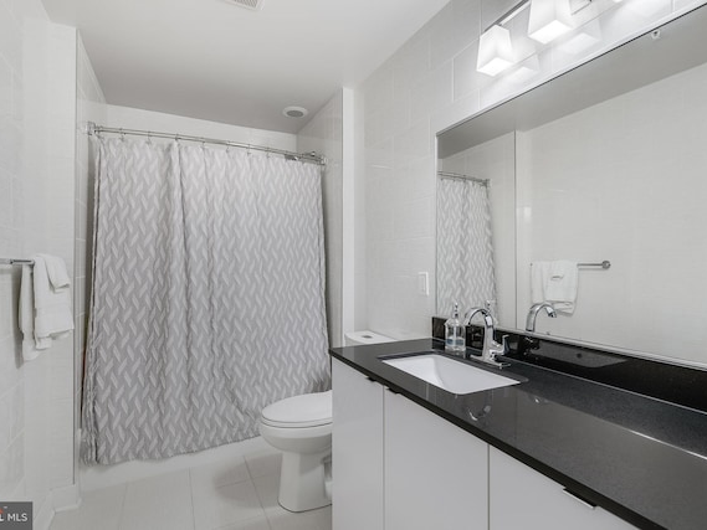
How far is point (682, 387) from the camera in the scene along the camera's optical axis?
910 mm

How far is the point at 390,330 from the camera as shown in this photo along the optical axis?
2.08 metres

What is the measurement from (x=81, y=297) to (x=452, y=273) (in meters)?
1.96

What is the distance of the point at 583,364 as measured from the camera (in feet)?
3.69

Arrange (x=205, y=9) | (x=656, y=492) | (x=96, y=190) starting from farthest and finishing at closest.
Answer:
(x=96, y=190) > (x=205, y=9) > (x=656, y=492)

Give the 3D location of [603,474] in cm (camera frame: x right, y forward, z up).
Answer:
(41, 60, -34)

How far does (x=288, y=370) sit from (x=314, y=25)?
2.04 meters

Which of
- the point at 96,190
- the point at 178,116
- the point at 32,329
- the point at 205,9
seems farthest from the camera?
the point at 178,116

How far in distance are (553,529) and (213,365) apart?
6.62 ft

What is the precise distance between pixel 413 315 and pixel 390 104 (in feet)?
3.96

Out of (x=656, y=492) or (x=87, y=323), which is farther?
(x=87, y=323)

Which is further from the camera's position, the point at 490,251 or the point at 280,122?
the point at 280,122

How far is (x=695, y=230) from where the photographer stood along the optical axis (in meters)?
0.91

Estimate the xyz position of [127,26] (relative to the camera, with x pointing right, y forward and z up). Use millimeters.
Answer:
(-1116, 1732, 1174)

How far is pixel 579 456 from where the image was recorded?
0.66 m

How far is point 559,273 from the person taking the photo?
4.01ft

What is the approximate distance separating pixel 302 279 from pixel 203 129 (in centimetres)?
148

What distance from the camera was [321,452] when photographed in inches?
72.0

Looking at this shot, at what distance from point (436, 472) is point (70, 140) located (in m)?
2.13

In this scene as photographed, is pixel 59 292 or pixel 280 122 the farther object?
pixel 280 122

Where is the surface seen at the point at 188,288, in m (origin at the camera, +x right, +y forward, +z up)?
(-1.01, 2.16, -0.15)

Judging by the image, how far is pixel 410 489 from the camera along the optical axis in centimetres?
98

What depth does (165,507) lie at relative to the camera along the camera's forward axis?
1.78 meters
